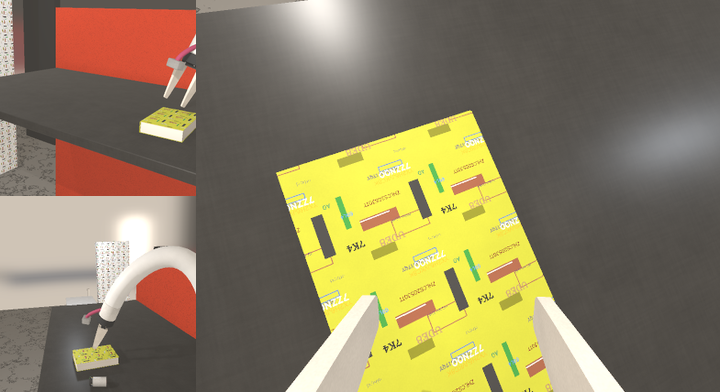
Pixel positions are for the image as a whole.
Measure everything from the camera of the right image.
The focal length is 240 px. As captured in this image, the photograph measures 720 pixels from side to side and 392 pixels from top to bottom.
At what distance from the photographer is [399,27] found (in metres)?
0.201

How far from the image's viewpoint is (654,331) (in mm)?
205

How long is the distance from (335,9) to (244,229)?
18.5 centimetres

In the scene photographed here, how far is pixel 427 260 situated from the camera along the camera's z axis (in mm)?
147

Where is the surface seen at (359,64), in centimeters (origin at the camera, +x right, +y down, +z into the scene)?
(-7.9, -10.6, 19.0)

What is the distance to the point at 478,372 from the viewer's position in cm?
14.4

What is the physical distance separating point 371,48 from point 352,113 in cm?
6.0

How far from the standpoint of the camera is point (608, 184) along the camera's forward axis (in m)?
0.216

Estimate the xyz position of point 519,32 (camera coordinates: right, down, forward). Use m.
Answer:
(0.057, -0.153, 0.221)

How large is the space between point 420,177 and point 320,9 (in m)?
0.171

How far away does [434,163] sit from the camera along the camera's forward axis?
0.155 metres

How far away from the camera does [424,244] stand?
0.485ft

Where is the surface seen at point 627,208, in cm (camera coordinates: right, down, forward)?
(14.9, 1.1, 21.6)

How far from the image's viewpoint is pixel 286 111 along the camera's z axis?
0.576 feet

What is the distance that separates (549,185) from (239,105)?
0.801 feet

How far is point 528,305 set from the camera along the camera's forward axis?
0.154 metres
